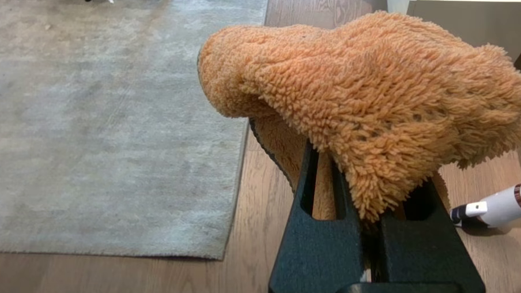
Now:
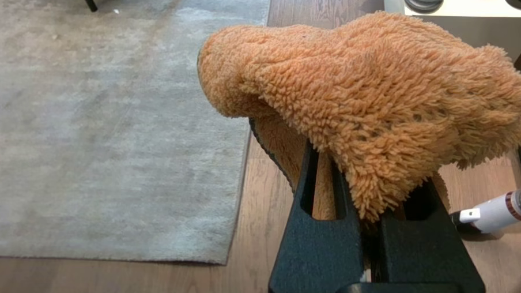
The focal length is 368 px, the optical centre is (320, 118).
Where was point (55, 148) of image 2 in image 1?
[46, 140]
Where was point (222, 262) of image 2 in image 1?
[219, 257]
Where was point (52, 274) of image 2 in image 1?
[42, 270]
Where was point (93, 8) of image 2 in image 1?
out of view
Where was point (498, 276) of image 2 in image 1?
[505, 272]
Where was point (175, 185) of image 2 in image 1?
[170, 178]
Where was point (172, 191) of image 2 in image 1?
[167, 184]
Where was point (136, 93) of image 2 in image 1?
[131, 84]
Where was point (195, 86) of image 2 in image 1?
[192, 77]
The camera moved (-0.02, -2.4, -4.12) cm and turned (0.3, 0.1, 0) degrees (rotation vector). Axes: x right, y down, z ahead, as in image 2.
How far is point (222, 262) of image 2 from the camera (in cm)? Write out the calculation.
Match in image 1: (219, 257)
Lens distortion: small
Without the rotation = (219, 257) rotated by (-0.3, -0.1, 0) degrees = (218, 259)
Disparity in x = 218 − 222 = -4 px, too small to triangulate
Estimated depth ≈ 106.6 cm
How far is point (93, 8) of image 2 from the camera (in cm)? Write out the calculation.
Match in image 1: out of view, so can't triangulate
Estimated depth ≈ 156.4 cm
